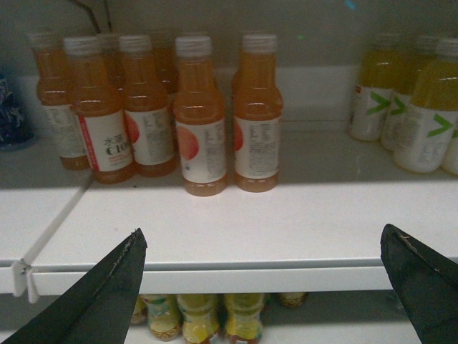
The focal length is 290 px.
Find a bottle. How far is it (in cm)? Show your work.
Location: (258, 102)
Edge pixels: (252, 191), (263, 34)
Apparent span = √((263 − 252)² + (191 − 34)²) = 157 px
Physical span ≈ 19.7 cm
Distance = focal length × physical span ÷ apparent span = 290 × 19.7 ÷ 157 = 36.4 cm
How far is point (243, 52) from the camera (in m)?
0.33
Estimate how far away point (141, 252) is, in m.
0.10
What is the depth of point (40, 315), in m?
0.06
